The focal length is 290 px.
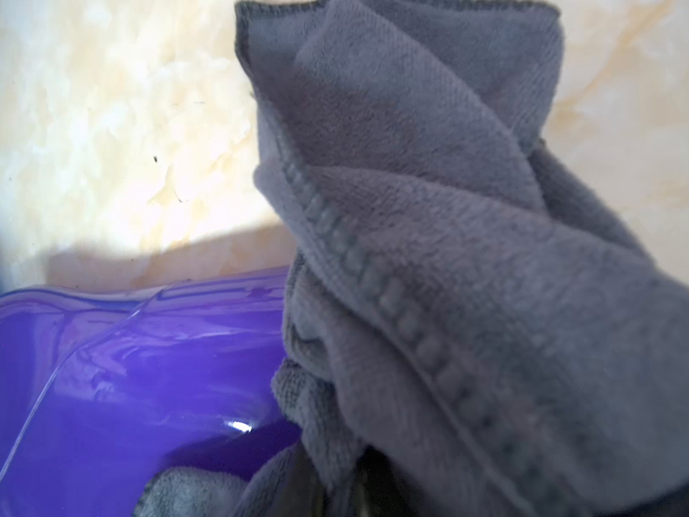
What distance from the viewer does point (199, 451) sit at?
127 mm

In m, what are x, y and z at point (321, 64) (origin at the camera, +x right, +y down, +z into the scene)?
(-0.008, -0.063, 0.099)

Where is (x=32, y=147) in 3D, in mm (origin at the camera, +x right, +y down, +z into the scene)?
(-216, -71, 193)

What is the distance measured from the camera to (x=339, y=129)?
0.093 m

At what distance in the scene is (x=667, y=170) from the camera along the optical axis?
3.38 inches

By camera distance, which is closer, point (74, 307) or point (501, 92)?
point (501, 92)

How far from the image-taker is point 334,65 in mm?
96

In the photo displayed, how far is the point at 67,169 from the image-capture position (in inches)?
7.12

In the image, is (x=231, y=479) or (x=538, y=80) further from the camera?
(x=231, y=479)

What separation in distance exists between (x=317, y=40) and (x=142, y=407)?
0.530 ft

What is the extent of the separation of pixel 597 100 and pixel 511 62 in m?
0.028

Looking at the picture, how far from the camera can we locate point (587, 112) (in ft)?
0.297

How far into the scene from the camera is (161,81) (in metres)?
0.149

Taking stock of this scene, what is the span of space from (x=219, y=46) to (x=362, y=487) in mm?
171

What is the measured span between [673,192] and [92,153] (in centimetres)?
26.8

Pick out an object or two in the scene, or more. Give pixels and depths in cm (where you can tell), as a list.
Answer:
- purple boot [115,380]: 13.2 cm
- cloth [473,268]

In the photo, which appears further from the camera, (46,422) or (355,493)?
(46,422)

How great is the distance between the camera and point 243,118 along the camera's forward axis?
133 millimetres
